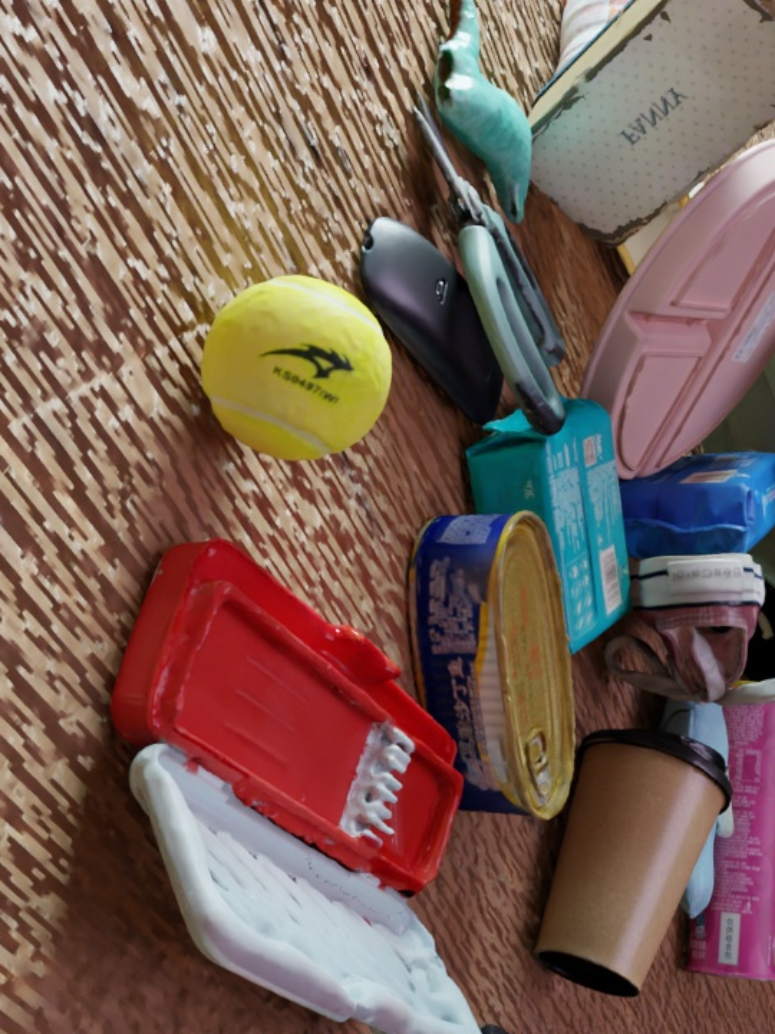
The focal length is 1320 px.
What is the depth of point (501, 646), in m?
0.599
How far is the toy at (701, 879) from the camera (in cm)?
89.1
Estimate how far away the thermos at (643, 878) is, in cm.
73.9
